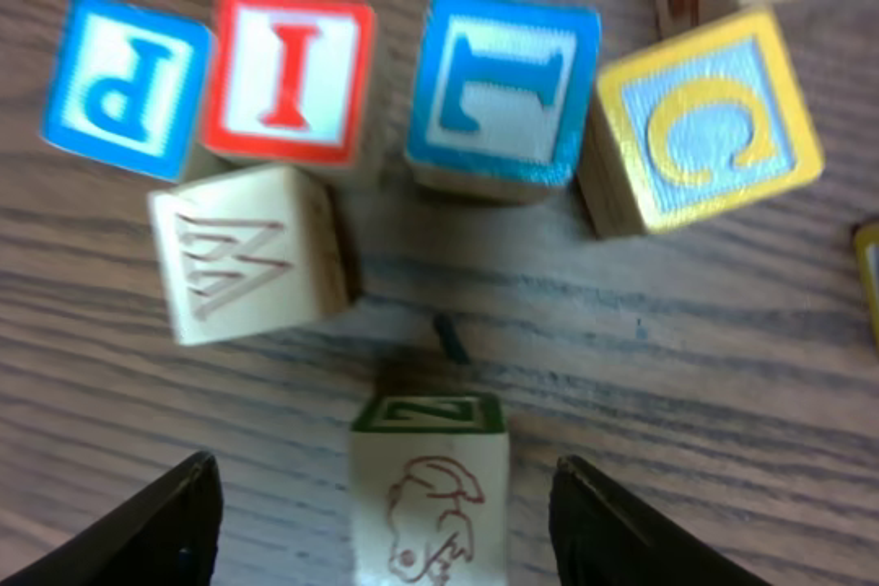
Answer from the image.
Please say whether the cream block at pixel x=244, y=235 appears left or right of the blue-faced block at pixel x=508, y=54 in the photo. Left
From the cream block at pixel x=244, y=235, is the blue-faced block at pixel x=508, y=54 down or up in the frame? Up
